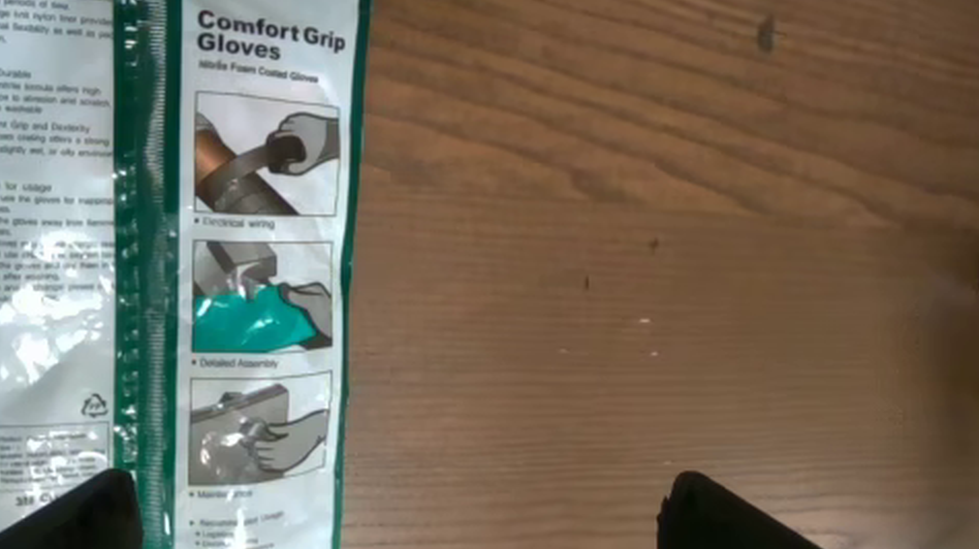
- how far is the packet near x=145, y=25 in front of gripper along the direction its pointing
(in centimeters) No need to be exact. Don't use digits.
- Fifteen centimetres
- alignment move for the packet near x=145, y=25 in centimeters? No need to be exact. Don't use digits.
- Left eight centimetres; up five centimetres
